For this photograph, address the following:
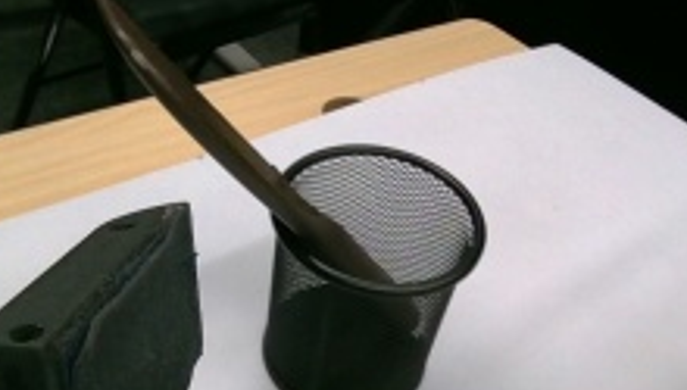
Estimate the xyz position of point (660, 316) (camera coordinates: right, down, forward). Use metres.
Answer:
(0.196, 0.075, 0.397)

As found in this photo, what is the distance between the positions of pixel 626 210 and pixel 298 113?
10.13 inches

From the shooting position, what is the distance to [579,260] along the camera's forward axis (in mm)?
425

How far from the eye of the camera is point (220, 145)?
8.24 inches

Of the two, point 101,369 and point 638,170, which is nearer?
point 101,369

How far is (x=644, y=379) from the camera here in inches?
14.09

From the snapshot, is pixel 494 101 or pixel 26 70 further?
pixel 26 70

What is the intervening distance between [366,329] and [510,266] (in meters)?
0.168

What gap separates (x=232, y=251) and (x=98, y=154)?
138mm

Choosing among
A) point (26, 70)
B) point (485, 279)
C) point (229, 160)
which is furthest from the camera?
point (26, 70)

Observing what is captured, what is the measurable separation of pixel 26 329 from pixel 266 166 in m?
0.166

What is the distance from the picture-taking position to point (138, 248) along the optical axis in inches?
3.53

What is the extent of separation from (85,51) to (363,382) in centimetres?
147.1

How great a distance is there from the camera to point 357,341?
27.9 cm

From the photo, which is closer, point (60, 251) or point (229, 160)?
point (229, 160)

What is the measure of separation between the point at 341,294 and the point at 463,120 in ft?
0.980

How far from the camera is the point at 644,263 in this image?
0.432 m

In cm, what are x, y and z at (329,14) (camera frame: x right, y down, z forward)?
(-2.7, -41.1, 159.0)

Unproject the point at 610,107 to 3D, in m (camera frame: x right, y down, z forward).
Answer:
(0.236, -0.077, 0.582)

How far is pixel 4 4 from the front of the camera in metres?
1.782

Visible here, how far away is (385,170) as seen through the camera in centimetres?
31.8

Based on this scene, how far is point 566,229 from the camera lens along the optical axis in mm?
446

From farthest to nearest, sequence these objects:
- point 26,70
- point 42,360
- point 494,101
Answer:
point 26,70, point 494,101, point 42,360
